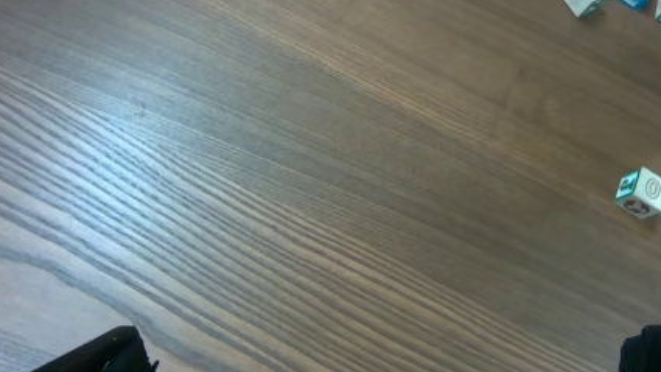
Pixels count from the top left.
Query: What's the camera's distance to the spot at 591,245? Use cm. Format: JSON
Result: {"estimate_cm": 40.8}
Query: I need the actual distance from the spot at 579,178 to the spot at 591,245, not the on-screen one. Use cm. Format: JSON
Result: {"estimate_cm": 6.1}
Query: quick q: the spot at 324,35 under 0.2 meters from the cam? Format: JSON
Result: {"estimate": false}
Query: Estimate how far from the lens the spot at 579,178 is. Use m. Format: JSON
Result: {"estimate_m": 0.427}
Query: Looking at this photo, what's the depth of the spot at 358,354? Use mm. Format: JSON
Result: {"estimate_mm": 360}
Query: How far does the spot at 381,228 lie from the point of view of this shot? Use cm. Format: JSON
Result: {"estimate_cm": 39.1}
